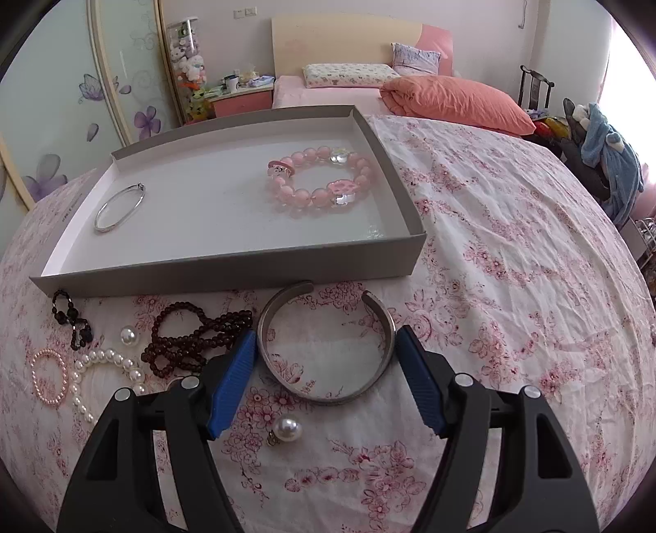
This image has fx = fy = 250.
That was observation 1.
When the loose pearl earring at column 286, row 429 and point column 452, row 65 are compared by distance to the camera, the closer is the loose pearl earring at column 286, row 429.
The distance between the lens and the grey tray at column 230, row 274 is 12.3 cm.
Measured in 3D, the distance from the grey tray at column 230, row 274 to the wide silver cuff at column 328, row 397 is 7.7 cm.
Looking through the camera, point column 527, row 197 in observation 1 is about 20.3 cm away.
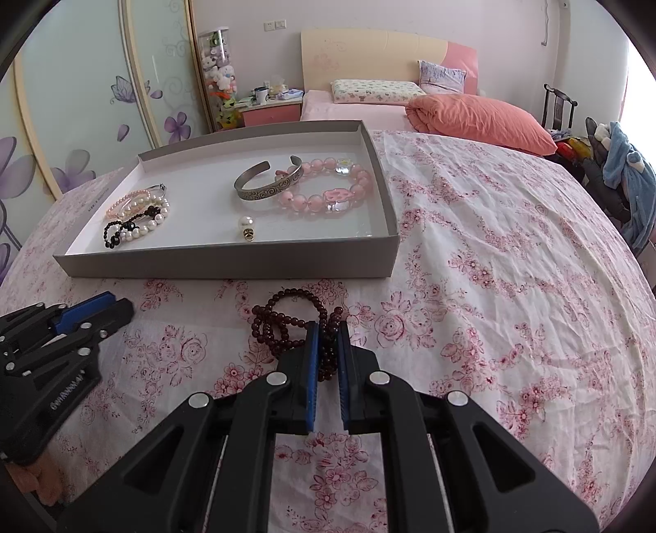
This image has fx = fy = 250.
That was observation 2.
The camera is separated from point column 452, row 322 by 13.0 cm.
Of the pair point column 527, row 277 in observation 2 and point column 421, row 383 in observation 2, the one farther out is point column 527, row 277 in observation 2.
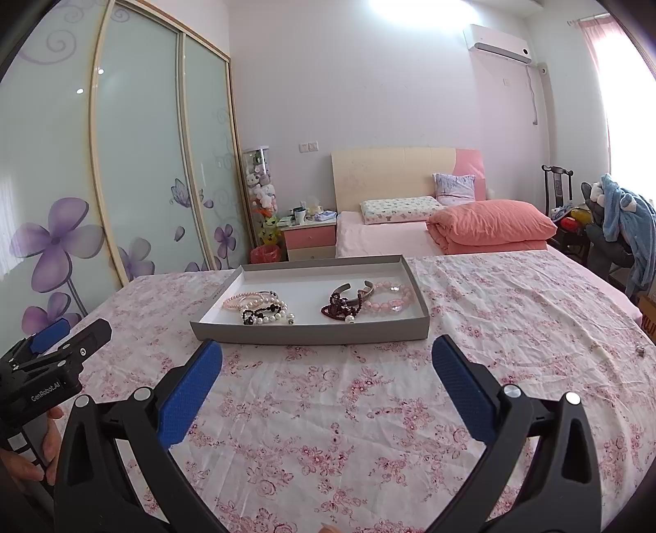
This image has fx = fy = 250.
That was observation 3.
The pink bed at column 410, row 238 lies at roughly 154.5 cm from the camera.
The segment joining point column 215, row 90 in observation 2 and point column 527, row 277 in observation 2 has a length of 220.9 cm.
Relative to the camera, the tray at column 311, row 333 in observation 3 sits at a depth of 29.8 cm.
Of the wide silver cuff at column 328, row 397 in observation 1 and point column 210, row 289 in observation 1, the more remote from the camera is point column 210, row 289 in observation 1.
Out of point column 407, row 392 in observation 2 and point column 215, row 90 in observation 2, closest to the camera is point column 407, row 392 in observation 2.
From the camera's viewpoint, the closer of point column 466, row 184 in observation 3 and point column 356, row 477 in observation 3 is point column 356, row 477 in observation 3.
